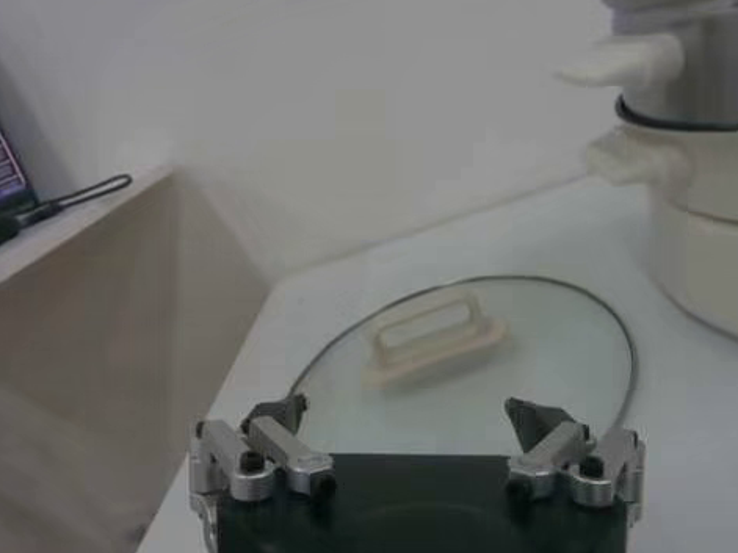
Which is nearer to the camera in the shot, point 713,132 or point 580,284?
point 713,132

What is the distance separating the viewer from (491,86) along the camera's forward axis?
61.0 cm

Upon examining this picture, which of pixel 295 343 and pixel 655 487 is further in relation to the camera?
pixel 295 343

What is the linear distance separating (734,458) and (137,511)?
98.0 cm

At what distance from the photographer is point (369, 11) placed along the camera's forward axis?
593 mm

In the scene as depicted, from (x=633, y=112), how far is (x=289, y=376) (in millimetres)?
353

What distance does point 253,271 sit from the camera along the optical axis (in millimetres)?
743

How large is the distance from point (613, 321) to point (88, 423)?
847 mm

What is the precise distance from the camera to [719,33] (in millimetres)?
239

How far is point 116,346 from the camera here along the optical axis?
0.809m

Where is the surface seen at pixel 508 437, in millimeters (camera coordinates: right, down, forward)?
(89, 103, 324)

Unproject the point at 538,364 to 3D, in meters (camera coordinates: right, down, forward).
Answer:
(0.124, 0.064, 0.373)

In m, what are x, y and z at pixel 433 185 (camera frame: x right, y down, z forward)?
(0.083, -0.116, 0.665)

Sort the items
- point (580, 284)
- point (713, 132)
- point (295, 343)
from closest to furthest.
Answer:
point (713, 132)
point (580, 284)
point (295, 343)

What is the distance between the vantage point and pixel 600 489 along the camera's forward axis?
141 mm

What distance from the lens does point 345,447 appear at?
0.374 metres

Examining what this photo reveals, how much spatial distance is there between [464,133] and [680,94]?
0.375 metres

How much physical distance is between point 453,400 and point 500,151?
1.231 ft

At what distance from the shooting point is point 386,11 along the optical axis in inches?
23.28

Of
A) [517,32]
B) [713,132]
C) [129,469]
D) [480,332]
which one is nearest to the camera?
[713,132]

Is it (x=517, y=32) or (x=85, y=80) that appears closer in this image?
(x=517, y=32)

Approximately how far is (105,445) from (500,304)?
2.500 feet

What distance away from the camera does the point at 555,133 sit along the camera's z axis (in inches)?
24.53
